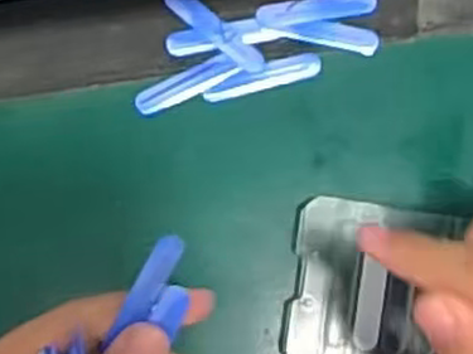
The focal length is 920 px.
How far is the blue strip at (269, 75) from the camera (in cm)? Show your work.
Endpoints: (203, 93), (321, 62)
True size: about 5.1 cm
Size in the image = sqrt((321 - 203)^2 + (93 - 62)^2) = 122 px
Depth = focal length * true size / size in the image = 920 * 5.1 / 122 = 38.5 cm
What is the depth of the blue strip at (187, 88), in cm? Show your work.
Endpoints: (136, 109), (234, 63)
True size: about 4.5 cm
Size in the image = sqrt((234 - 136)^2 + (109 - 63)^2) = 108 px
Depth = focal length * true size / size in the image = 920 * 4.5 / 108 = 38.3 cm
